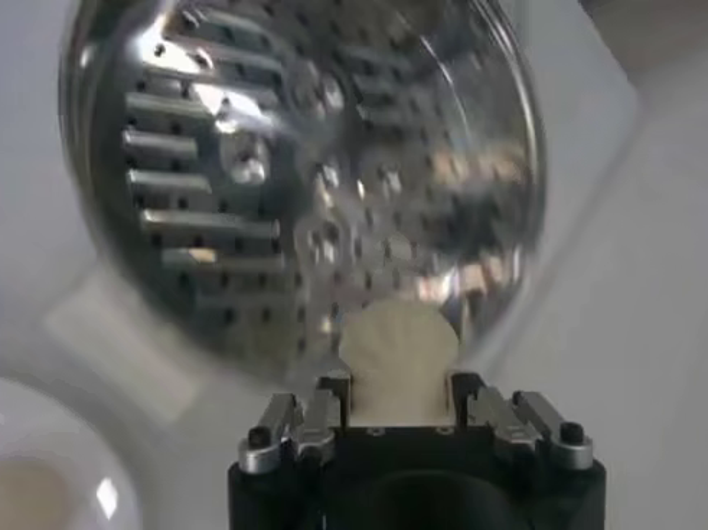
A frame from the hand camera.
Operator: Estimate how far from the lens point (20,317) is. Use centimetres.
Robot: about 38.3 cm
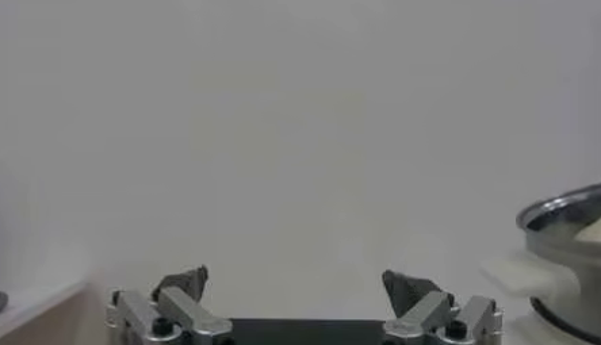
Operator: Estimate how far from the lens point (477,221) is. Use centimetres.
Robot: about 66.7 cm
